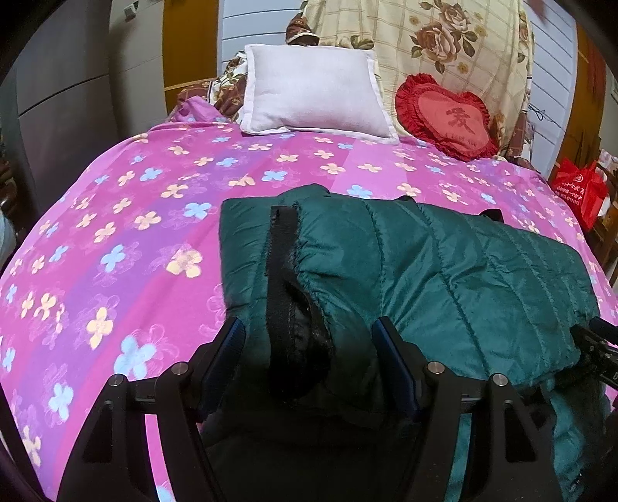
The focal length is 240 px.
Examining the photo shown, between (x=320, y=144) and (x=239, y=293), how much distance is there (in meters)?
0.421

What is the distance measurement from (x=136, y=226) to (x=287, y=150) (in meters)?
0.300

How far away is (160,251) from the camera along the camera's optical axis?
214 mm

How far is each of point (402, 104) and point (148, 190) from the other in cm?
82.2

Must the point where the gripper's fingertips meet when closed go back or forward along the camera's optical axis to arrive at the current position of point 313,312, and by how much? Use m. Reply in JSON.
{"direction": "back", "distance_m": 0.032}

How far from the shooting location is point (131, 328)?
5.93 inches

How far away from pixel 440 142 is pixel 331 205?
2.565ft

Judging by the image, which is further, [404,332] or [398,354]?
[404,332]

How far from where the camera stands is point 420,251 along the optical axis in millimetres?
126

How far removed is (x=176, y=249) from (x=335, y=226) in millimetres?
179

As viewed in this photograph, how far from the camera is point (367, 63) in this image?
0.554m

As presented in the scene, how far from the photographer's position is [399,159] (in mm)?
439

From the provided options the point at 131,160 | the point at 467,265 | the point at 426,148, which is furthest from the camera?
the point at 426,148

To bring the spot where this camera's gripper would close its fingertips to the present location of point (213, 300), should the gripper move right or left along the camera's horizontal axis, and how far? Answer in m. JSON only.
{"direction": "left", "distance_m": 0.078}

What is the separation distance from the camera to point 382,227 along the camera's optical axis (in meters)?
0.127

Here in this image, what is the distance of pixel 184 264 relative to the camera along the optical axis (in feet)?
0.672

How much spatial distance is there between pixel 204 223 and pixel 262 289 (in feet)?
0.552

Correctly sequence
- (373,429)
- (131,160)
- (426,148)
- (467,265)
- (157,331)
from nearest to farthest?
(373,429)
(467,265)
(157,331)
(131,160)
(426,148)

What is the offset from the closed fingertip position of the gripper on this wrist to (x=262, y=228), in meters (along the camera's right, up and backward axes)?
(-0.031, 0.055, -0.024)

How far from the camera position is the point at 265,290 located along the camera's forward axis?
120 mm

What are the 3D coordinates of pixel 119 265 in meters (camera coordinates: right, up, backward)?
(-0.204, -0.007, -0.195)

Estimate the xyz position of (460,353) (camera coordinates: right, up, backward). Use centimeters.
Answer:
(7.1, -4.4, -8.8)

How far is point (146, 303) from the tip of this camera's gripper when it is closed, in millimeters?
147

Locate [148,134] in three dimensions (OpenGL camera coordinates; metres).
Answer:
(-0.390, 0.300, -0.417)

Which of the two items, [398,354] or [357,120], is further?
[357,120]

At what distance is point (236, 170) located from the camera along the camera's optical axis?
34.6cm

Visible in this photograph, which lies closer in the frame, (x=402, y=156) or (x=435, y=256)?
(x=435, y=256)
